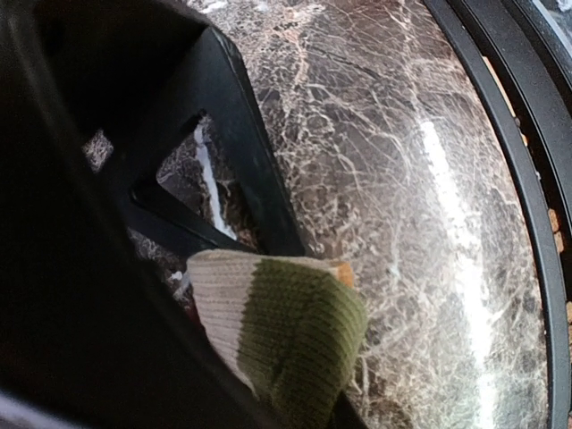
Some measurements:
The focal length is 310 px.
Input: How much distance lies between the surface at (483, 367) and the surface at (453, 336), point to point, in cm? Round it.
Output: My estimate is 2 centimeters.
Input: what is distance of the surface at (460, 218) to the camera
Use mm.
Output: It's roughly 91 millimeters from the lens.
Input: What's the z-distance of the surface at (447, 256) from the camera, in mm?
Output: Estimated at 91 millimeters.
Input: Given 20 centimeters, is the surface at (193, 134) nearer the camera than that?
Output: yep
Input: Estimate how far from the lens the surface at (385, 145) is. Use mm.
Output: Depth: 103 millimeters.
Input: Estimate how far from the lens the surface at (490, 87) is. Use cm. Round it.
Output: About 9 centimeters.
